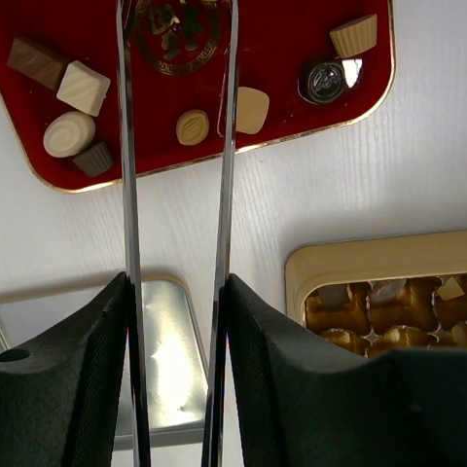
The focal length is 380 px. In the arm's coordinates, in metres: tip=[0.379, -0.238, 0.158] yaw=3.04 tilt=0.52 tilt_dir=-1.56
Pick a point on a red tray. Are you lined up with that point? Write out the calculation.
Red tray: at (282, 39)
Where the gripper would land: (191, 192)
Offset right in the image ≈ 0.056 m
Offset up in the image ≈ 0.101 m
Image right, in the arm's axes = (cos(yaw), sin(yaw)) = (cos(3.04), sin(3.04)) = (-0.995, 0.101)
Image up, in the arm's axes = (-sin(yaw), cos(yaw)) = (-0.101, -0.995)
Move = offset right × image right + offset up × image up = 0.056 × (-0.995, 0.101) + 0.101 × (-0.101, -0.995) = (-0.066, -0.095) m
Goal = tip + move = (0.379, -0.238) + (-0.066, -0.095) = (0.313, -0.333) m
Length of the move = √((-0.066)² + (-0.095)²) = 0.116 m
Lined up (within 0.02 m)? 0.116 ≥ 0.02, so no
